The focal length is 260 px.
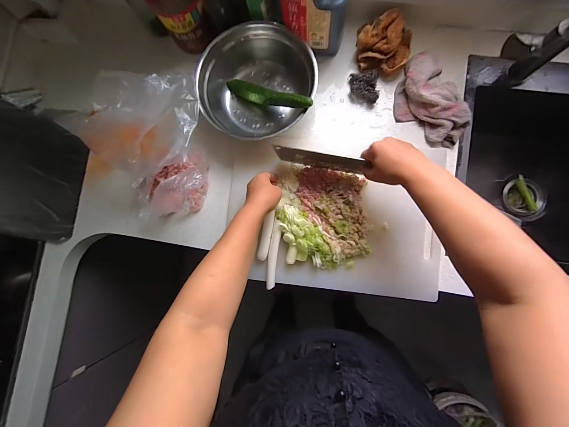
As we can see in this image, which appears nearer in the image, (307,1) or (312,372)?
(312,372)

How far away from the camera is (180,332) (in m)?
0.30

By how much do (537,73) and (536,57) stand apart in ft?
0.24

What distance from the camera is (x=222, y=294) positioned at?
13.91 inches

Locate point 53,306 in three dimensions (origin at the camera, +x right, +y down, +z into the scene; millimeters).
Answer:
(-584, 235, 651)

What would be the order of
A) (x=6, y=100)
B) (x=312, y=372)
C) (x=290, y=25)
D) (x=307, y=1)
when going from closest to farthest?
(x=312, y=372)
(x=307, y=1)
(x=290, y=25)
(x=6, y=100)

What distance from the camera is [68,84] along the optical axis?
0.69m

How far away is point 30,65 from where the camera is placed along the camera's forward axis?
0.67 meters

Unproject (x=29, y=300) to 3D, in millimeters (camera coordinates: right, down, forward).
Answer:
(-644, 220, 651)

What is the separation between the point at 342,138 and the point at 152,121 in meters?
0.39

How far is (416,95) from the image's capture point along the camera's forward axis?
0.54m

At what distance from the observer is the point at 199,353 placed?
0.29 meters

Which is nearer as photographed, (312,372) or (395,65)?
(312,372)

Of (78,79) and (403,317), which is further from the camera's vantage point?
(403,317)

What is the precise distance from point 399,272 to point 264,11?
0.62 meters

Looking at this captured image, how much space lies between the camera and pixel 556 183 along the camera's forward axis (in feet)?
2.68

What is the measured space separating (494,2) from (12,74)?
1148 millimetres

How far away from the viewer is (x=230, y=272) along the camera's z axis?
0.37 meters

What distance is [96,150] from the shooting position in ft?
1.63

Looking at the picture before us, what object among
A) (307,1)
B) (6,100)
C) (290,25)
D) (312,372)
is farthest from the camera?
(6,100)

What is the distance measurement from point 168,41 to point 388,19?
0.54 m

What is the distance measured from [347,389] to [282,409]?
0.07 metres

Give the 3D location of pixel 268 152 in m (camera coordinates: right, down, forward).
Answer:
(-0.037, -0.140, 0.595)
